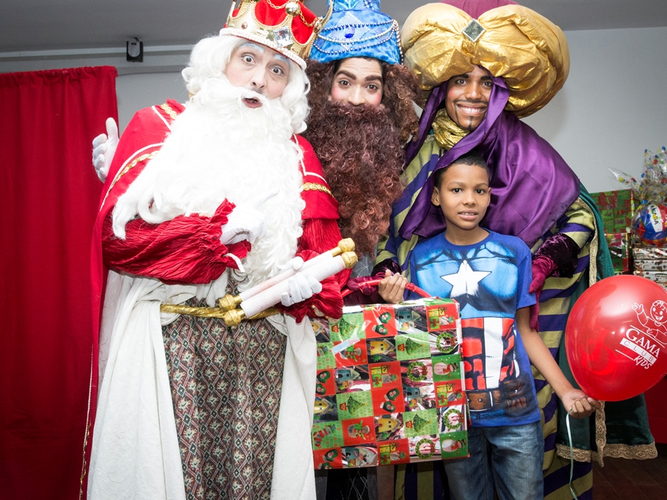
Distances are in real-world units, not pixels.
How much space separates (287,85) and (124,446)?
4.72 feet

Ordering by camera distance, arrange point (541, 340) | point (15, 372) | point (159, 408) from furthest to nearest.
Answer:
point (15, 372) > point (541, 340) > point (159, 408)

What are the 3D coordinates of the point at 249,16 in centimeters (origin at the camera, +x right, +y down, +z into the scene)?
(-32, -88, 222)

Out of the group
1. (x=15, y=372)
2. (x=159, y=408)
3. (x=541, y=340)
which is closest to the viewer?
(x=159, y=408)

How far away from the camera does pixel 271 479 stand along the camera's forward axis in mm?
2025

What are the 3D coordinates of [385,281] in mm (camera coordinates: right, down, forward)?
(212, 128, 2379)

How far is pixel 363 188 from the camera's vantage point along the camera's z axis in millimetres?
2548

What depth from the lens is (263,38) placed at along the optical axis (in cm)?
219

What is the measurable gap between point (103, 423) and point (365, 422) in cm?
91

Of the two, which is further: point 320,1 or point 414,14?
point 320,1

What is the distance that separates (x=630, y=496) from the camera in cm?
369

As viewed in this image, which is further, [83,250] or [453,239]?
[83,250]

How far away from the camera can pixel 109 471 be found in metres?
1.86

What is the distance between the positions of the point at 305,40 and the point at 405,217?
0.89 m

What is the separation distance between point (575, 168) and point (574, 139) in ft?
0.87

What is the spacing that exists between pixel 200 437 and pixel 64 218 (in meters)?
2.86

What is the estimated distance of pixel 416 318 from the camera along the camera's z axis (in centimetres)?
219

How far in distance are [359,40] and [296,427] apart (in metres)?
1.68

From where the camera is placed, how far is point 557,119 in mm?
5354

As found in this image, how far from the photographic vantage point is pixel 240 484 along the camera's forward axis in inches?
76.7

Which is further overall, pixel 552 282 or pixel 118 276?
pixel 552 282

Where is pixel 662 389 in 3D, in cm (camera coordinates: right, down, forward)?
(238, 101, 420)

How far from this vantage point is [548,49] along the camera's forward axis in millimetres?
2641
